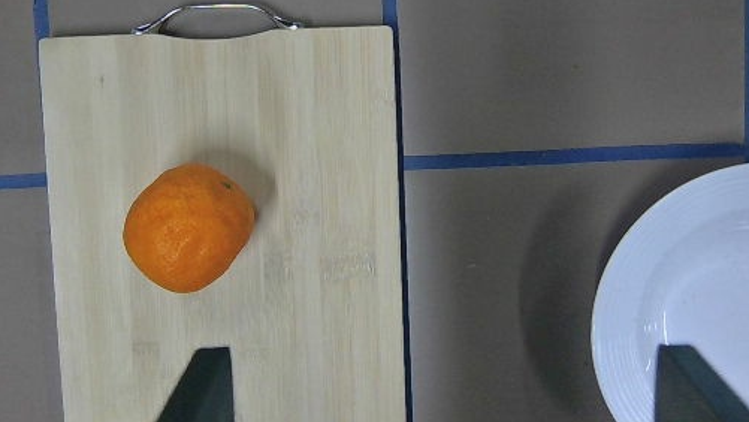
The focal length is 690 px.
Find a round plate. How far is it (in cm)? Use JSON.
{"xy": [736, 268], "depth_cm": 47.1}
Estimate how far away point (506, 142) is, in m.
0.48
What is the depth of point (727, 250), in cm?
46.7
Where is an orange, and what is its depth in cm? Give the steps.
Pixel: (189, 223)
Opposite edges: (148, 278), (225, 175)
Size in the image = √((225 - 148)² + (278 - 175)²) = 129 px
True size ≈ 7.9 cm
Depth = focal length · true size / size in the image = 690 · 7.9 / 129 = 42.3 cm
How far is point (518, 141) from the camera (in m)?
0.48
